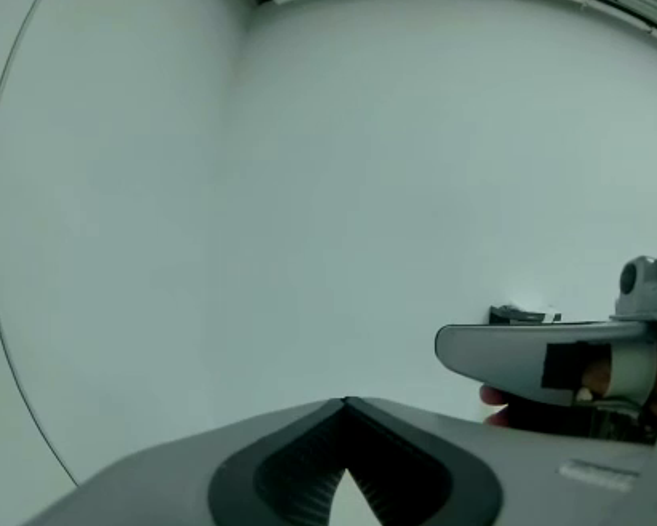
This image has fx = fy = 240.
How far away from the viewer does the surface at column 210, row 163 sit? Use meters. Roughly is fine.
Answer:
Its depth is about 0.88 m.
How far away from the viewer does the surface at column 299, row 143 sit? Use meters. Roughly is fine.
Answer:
Its depth is about 0.81 m.
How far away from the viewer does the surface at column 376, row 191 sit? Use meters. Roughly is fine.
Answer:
Its depth is about 0.73 m.
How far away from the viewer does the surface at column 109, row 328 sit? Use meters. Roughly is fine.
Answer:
Its depth is about 0.52 m.
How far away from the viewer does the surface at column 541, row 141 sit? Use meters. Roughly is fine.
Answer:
Its depth is about 0.58 m.
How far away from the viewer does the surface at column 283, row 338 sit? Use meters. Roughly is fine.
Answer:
Its depth is about 0.78 m.
